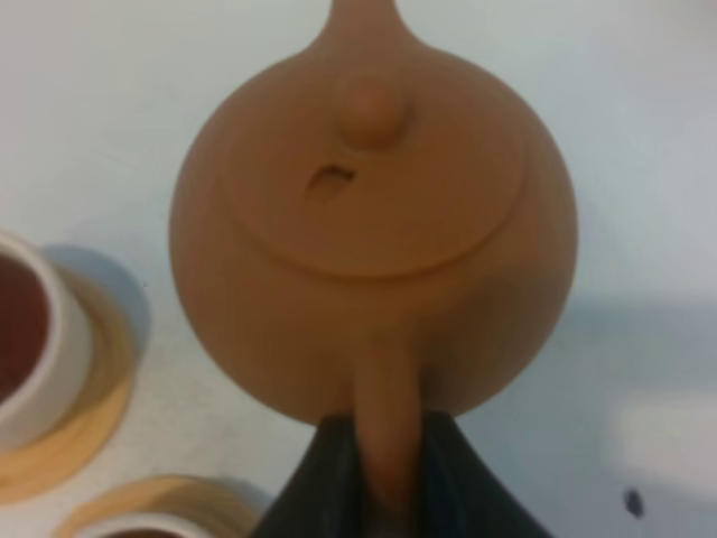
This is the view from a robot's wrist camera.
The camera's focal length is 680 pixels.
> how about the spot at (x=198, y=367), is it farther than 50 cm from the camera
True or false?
False.
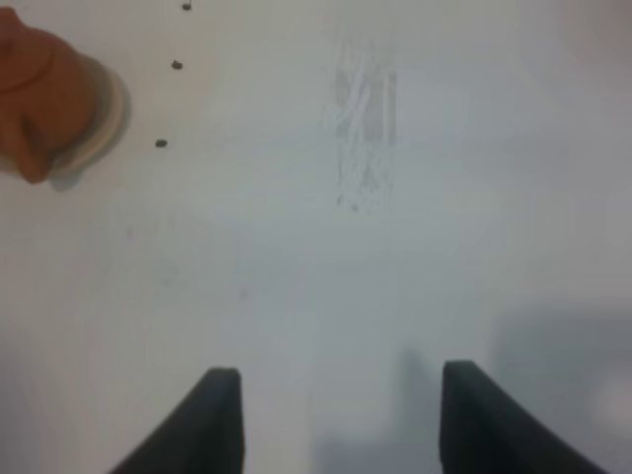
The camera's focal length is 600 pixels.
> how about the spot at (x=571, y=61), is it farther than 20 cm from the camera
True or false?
True.
